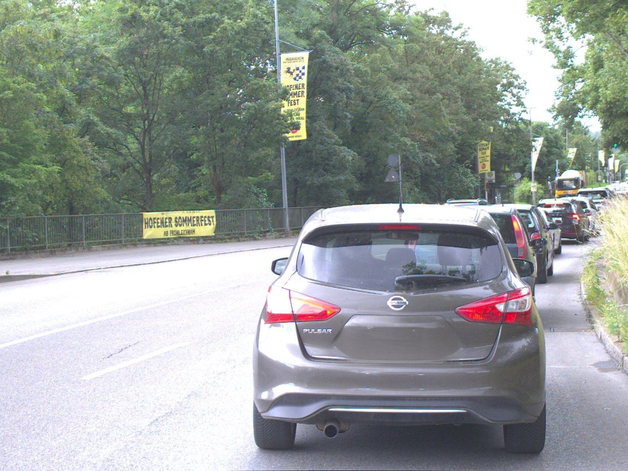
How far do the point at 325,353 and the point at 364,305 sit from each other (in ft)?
1.17

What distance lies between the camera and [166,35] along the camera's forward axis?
50545 millimetres

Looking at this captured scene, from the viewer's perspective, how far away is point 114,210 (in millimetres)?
45452

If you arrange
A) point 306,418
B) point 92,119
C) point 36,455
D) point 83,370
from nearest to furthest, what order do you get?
point 306,418 < point 36,455 < point 83,370 < point 92,119

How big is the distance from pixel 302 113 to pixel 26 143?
14899 mm

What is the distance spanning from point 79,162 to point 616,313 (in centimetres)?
3060

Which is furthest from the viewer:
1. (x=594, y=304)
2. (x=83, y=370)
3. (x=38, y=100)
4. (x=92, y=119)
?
(x=92, y=119)

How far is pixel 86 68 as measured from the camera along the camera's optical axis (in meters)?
48.7

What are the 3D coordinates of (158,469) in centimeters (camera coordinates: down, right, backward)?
(134, -90, -780)

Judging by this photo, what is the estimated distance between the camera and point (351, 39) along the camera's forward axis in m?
73.2

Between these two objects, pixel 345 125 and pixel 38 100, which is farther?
pixel 345 125

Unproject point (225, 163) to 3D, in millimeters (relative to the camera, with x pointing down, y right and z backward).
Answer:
(-2796, -3457, -52855)

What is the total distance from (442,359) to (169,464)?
1.74 m

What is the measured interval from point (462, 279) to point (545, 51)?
37.4 metres

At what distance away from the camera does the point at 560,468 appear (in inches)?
312

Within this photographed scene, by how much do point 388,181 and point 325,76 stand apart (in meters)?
13.6

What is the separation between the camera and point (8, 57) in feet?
145

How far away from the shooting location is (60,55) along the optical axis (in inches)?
1893

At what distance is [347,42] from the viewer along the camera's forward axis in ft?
240

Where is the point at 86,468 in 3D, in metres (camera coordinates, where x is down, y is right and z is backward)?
(1.34, -1.32, -7.81)

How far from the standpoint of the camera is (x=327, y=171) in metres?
61.7

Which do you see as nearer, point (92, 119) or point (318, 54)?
point (92, 119)

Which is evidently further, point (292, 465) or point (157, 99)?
point (157, 99)
